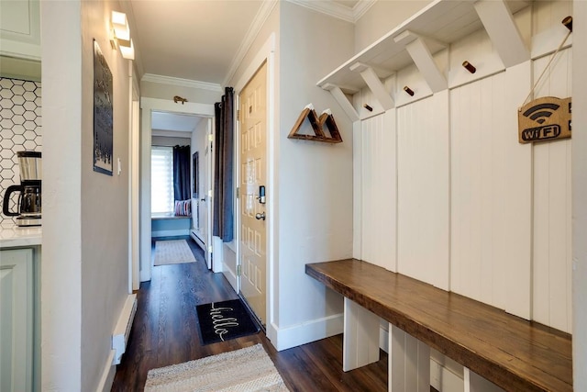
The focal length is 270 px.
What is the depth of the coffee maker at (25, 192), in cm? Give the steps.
Edges: (23, 150), (21, 226)
True size: about 35.8 cm
Size in the image = sqrt((23 - 21)^2 + (226 - 150)^2) = 76 px
Depth = focal length * true size / size in the image = 270 * 35.8 / 76 = 127.2 cm
